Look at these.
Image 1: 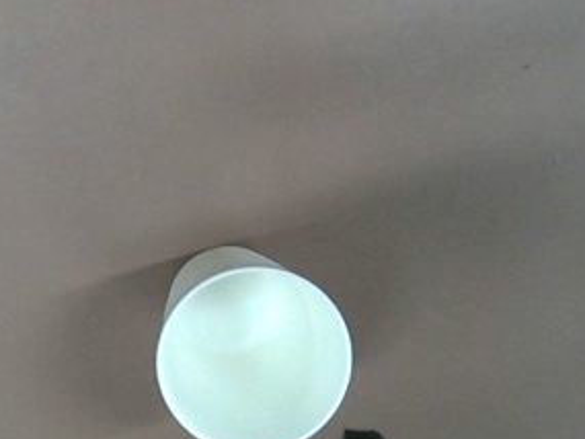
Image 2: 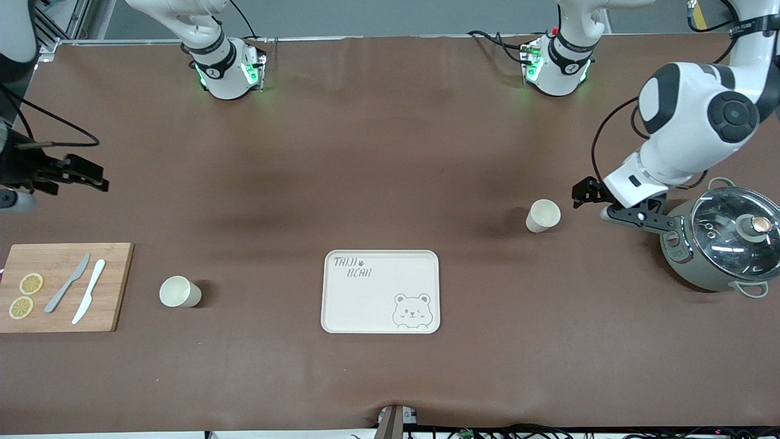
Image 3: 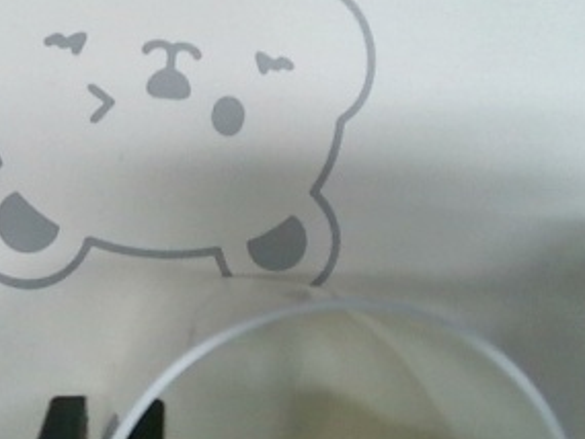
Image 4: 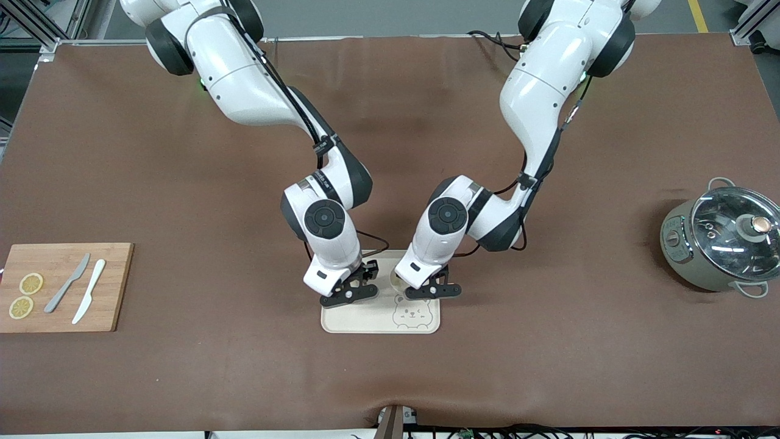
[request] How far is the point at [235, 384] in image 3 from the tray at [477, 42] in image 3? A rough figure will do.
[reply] 11 cm
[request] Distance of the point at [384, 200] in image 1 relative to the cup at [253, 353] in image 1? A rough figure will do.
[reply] 10 cm
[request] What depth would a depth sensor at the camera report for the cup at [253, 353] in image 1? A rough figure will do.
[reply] 40 cm
